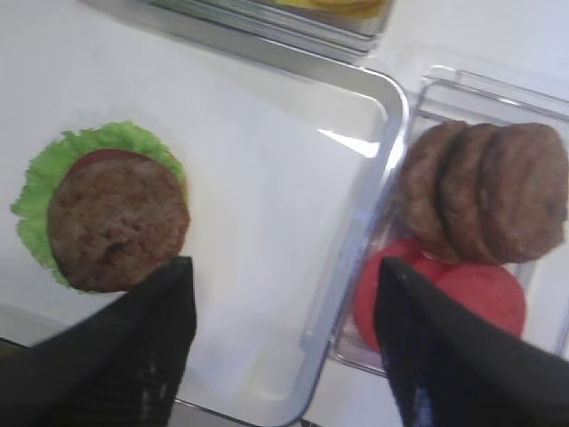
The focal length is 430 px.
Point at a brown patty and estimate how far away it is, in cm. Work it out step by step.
Position in the image: (119, 218)
Opposite edges: (51, 241), (186, 207)
Span in the image = sqrt((186 - 51)**2 + (241 - 207)**2) = 139 px
Actual span ~ 9.0 cm
Distance = focal length * actual span / span in the image = 430 * 9.0 / 139 = 27.8 cm
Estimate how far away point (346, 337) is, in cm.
31.7
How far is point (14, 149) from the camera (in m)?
0.33
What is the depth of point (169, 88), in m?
0.33
